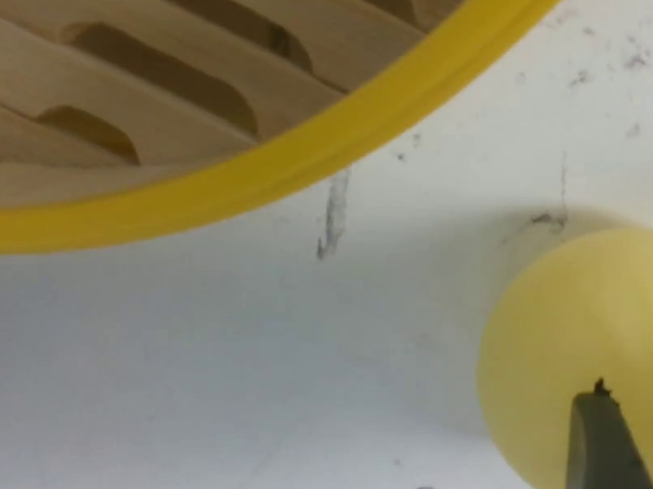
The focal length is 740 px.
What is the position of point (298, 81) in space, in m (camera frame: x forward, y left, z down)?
(0.122, 0.004, -0.027)

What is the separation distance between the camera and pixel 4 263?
6.96 inches

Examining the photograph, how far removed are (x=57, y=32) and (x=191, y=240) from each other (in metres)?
0.051

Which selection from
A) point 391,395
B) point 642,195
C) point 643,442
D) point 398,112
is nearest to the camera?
point 398,112

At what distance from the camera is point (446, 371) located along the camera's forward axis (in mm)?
160

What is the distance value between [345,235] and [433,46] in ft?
0.259

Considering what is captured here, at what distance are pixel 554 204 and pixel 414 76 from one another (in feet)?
0.240

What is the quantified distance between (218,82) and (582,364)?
77mm

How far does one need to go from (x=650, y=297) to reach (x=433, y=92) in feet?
0.184

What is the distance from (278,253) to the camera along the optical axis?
0.161m

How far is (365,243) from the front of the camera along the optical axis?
156 millimetres

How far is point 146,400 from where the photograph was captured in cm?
17.9

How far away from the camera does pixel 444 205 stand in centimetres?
15.0

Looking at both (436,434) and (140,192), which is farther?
(436,434)

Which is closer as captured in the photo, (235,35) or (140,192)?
(140,192)

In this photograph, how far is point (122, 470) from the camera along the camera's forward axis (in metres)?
0.186

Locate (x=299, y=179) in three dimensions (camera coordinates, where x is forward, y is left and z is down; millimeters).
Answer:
(91, 3, -8)

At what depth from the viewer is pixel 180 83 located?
0.429 feet

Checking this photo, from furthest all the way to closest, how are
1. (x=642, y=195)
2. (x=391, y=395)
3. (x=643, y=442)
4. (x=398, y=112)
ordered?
1. (x=391, y=395)
2. (x=642, y=195)
3. (x=643, y=442)
4. (x=398, y=112)

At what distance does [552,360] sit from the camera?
0.384ft

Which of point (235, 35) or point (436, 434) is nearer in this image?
point (235, 35)

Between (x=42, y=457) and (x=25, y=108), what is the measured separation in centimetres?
9.5

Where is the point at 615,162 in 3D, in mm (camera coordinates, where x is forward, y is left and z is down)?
(140, -56, -16)
